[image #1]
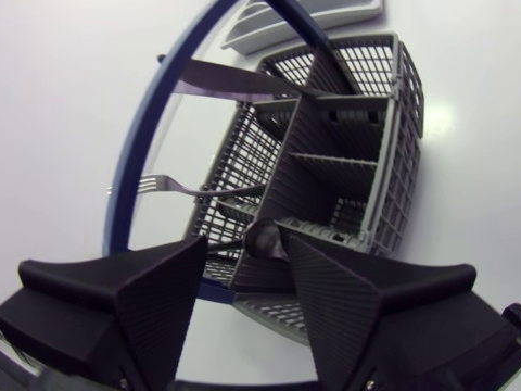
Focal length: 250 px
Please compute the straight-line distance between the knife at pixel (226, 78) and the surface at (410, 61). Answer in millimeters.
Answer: About 148 mm.
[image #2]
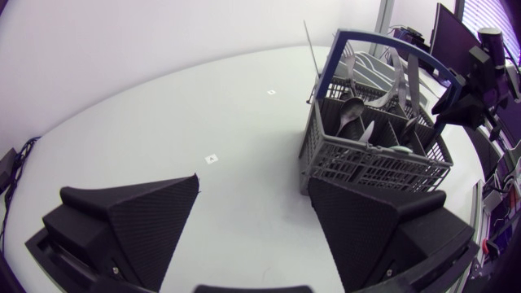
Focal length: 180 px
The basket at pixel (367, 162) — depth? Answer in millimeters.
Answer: About 178 mm.
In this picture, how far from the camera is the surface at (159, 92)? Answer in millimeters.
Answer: About 437 mm.
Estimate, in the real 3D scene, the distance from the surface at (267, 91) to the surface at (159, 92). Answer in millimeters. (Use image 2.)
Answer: About 284 mm.
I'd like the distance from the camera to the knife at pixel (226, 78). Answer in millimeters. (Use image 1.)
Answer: About 142 mm.
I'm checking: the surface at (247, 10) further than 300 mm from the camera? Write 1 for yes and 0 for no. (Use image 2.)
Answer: 1
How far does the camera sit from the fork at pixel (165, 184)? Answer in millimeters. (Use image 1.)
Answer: About 206 mm.
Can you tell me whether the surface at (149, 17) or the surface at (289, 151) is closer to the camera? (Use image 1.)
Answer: The surface at (289, 151).
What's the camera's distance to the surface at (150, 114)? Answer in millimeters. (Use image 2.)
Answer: About 372 mm.
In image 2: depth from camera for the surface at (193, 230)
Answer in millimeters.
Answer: About 205 mm.
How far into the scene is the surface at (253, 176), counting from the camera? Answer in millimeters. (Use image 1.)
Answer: About 248 mm.
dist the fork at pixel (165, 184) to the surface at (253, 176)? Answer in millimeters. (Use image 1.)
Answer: About 88 mm.
